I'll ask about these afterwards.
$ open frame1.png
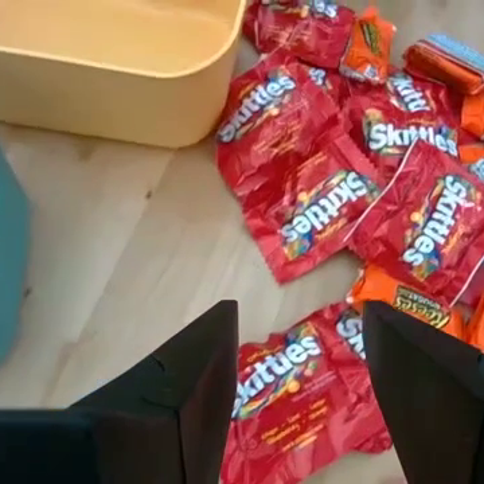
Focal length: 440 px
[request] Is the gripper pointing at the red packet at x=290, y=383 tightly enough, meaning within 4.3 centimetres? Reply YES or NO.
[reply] NO.
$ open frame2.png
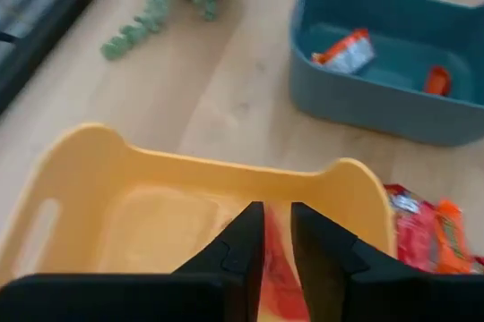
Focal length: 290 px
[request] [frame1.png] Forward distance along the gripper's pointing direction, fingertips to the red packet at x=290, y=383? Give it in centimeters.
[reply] About 7.5 centimetres.
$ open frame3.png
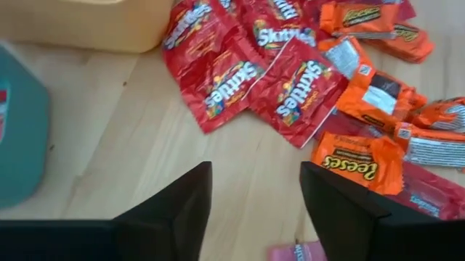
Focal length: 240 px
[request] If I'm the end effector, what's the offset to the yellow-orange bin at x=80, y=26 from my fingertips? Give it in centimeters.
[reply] Left: 13.5 centimetres / up: 7.2 centimetres / forward: 10.8 centimetres.
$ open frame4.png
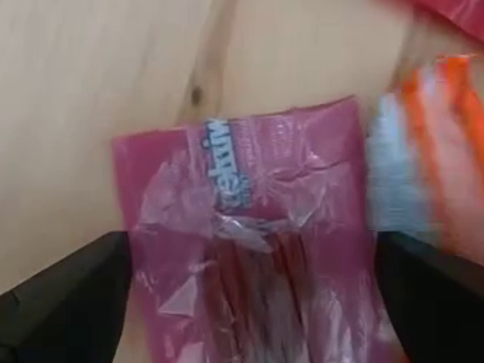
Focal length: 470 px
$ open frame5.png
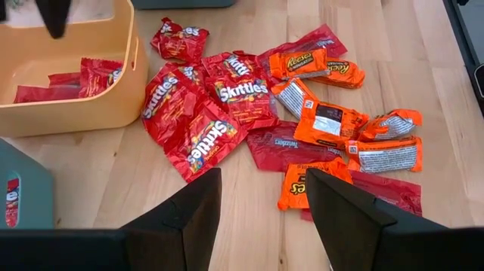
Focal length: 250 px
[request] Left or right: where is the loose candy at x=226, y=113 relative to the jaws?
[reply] Left.
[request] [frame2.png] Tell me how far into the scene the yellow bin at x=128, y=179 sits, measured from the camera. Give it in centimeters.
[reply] About 22.8 centimetres.
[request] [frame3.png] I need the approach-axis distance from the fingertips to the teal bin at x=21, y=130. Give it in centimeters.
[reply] About 6.6 centimetres.
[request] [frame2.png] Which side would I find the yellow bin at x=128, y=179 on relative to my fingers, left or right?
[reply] Left.
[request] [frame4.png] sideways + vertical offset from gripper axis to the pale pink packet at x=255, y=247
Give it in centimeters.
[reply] Right: 0.0 centimetres / up: 0.5 centimetres.
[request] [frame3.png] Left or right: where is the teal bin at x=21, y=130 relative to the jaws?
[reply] Left.
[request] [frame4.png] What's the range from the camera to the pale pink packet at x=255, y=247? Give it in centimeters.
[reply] About 10.3 centimetres.
